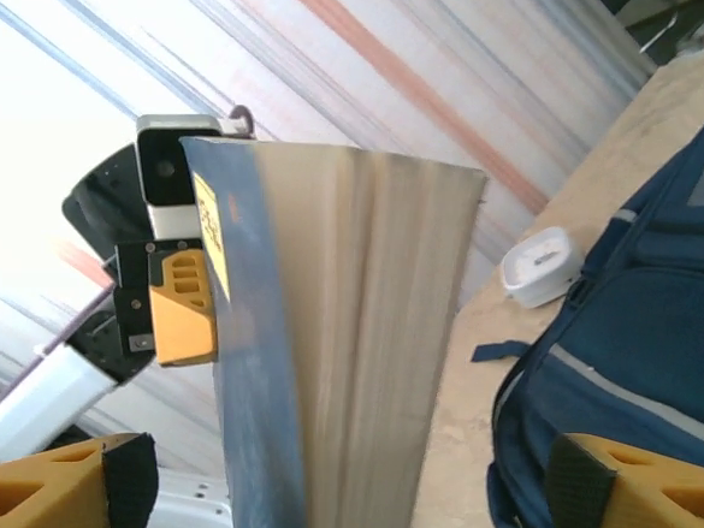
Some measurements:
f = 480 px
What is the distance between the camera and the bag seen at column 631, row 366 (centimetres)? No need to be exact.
about 35 cm
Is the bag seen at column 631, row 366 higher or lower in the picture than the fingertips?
higher
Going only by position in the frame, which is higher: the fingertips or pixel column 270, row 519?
the fingertips
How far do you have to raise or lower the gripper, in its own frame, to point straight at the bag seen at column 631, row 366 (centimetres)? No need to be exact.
down by 14 cm
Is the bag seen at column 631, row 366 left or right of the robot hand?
right
